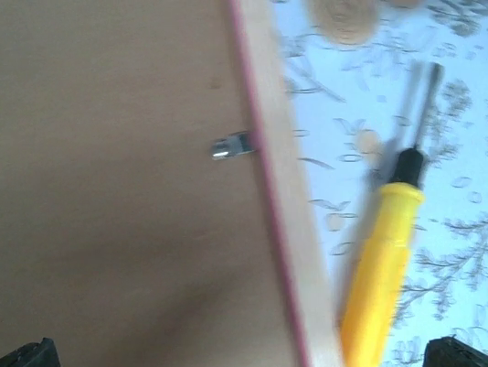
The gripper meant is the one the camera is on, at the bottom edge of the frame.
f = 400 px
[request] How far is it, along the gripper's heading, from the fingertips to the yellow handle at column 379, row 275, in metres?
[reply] Around 0.066 metres to go.
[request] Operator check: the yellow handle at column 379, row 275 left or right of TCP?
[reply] Confirmed: right.
